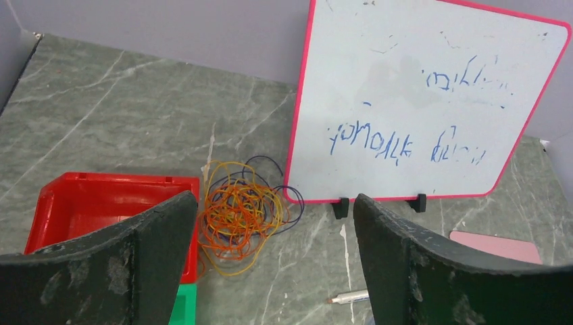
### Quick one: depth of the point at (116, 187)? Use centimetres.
33.6cm

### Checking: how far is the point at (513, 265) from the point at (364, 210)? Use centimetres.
6.7cm

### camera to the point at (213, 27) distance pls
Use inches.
18.4in

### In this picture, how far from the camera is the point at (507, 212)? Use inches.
23.8in

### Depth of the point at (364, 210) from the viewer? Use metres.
0.127m

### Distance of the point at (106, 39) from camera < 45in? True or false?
true

